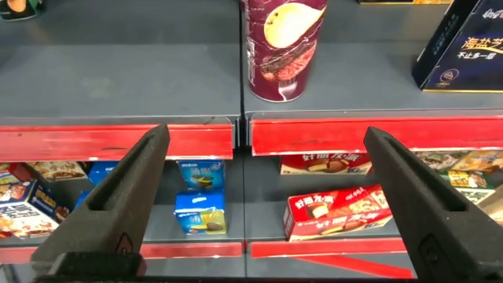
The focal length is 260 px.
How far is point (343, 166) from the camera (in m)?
0.639
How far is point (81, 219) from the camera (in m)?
0.072
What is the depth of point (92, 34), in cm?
37.2
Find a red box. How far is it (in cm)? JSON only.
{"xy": [324, 215], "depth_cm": 49.8}
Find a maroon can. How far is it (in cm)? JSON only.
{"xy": [284, 20], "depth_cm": 21.3}
